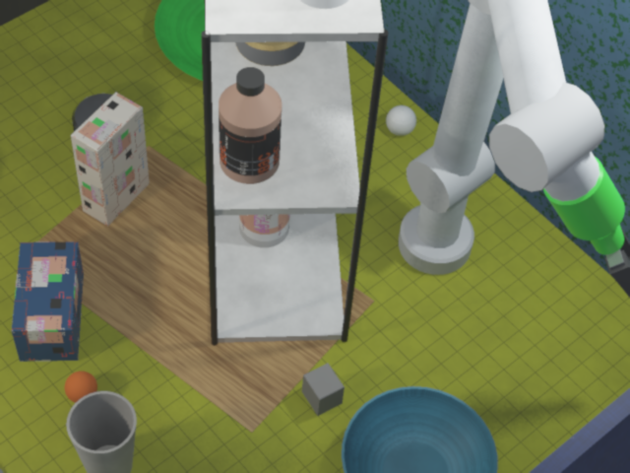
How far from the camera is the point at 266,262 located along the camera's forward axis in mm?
1739

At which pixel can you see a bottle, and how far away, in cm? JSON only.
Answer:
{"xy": [249, 128], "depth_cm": 138.9}

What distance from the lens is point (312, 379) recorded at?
160.6cm

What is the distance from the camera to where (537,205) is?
6.173 feet

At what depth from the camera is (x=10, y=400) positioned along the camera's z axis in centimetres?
161.9

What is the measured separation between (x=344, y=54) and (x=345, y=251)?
301mm

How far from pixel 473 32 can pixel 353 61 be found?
575mm

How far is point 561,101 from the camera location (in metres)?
1.254

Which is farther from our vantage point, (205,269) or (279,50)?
(205,269)

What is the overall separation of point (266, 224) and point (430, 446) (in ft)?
1.163

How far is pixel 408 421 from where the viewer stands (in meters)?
1.614

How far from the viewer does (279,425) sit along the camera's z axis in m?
1.617

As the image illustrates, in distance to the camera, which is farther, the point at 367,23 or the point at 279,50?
the point at 279,50

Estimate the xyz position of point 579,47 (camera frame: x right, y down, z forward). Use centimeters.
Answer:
(32.6, -23.3, 162.8)

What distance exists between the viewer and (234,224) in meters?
1.772

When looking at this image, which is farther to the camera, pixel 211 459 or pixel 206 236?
pixel 206 236

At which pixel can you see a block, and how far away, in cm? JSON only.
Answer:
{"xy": [323, 389], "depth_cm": 159.9}

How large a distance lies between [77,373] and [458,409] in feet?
1.522

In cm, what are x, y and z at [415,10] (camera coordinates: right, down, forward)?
(14.2, -31.9, 186.4)
